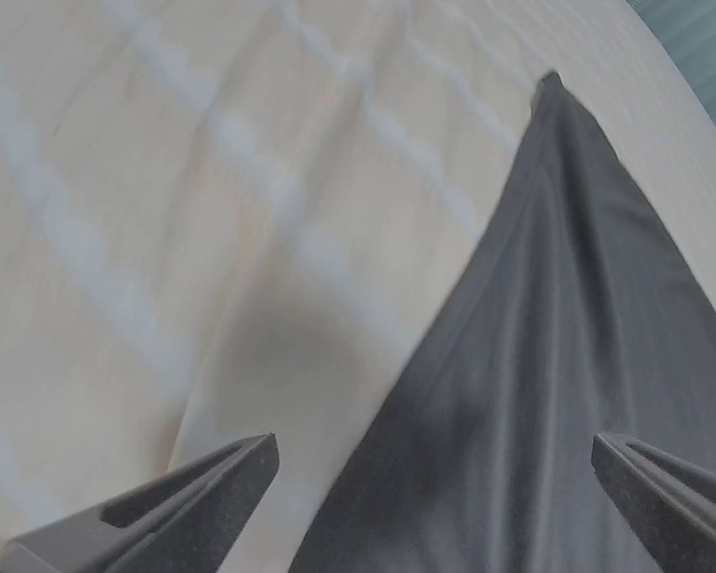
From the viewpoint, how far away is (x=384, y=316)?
143 millimetres

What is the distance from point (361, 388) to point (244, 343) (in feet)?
0.155

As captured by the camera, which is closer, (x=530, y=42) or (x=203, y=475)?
(x=203, y=475)

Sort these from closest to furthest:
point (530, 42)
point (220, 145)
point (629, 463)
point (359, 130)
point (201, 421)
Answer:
point (629, 463)
point (201, 421)
point (220, 145)
point (359, 130)
point (530, 42)

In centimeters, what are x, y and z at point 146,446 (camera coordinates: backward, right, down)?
(-10.5, -7.3, 5.3)

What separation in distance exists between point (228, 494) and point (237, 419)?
41 millimetres

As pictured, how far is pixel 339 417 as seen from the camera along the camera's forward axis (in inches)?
5.04

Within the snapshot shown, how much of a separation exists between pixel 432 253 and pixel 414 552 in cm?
13.1

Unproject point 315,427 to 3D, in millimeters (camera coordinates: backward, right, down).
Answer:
(-124, -17, 52)

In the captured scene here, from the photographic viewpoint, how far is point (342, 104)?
15.8 centimetres

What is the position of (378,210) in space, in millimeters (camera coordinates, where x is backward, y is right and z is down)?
(-153, 9, -34)

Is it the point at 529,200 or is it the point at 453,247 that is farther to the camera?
the point at 529,200

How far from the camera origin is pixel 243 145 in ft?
0.452

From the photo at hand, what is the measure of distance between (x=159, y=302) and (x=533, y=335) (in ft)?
0.545

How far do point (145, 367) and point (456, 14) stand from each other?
30.4 centimetres

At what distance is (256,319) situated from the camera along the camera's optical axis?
0.126m

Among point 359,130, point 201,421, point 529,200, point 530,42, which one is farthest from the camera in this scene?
point 530,42

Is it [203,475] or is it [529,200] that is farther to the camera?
[529,200]

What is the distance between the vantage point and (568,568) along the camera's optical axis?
0.130 meters

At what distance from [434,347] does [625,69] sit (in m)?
0.539

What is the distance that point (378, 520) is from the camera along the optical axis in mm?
120

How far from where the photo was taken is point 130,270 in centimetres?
11.5

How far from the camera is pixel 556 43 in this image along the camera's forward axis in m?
0.277
